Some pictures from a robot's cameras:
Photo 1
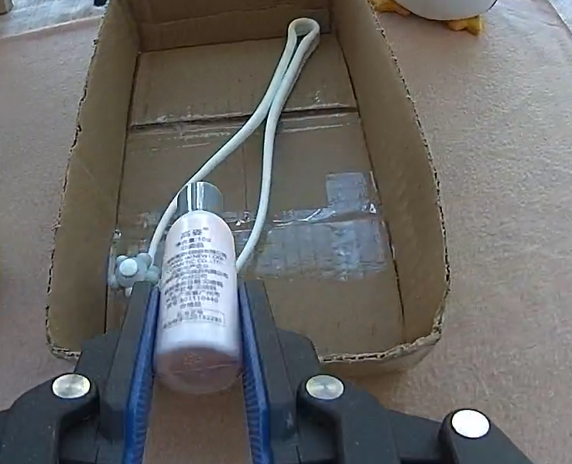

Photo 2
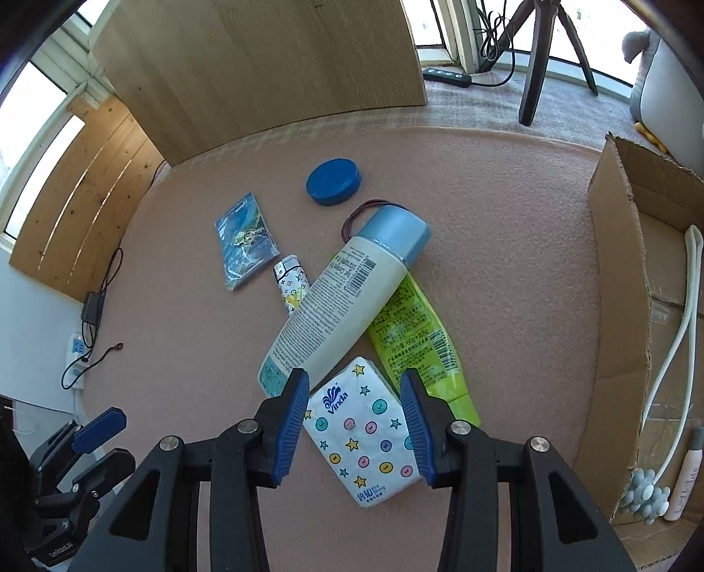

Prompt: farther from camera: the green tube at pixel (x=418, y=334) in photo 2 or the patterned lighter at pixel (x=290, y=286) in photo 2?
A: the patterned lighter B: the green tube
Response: A

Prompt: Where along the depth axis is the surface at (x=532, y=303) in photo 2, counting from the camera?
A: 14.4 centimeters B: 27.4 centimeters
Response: A

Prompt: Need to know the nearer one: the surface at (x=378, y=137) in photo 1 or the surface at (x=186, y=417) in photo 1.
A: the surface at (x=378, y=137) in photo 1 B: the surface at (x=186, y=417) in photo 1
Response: B

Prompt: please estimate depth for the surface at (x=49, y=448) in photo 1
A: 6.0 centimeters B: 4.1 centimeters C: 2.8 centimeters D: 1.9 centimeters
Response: A

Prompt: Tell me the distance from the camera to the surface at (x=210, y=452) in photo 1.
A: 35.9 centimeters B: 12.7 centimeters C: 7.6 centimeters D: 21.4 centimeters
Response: D

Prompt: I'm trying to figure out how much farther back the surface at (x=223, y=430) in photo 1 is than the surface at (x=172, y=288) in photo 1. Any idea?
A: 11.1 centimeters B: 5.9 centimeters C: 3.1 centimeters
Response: A

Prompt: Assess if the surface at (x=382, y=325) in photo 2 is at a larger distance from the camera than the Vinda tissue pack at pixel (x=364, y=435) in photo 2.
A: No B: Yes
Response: B

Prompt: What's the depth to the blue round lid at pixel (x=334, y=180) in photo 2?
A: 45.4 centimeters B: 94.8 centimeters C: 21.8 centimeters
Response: C

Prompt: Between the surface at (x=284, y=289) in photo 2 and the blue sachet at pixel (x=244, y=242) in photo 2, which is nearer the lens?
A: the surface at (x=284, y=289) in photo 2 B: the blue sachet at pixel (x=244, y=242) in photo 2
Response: A

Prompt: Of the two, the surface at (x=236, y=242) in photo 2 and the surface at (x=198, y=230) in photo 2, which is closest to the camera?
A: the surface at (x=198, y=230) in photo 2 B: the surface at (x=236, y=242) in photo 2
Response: B

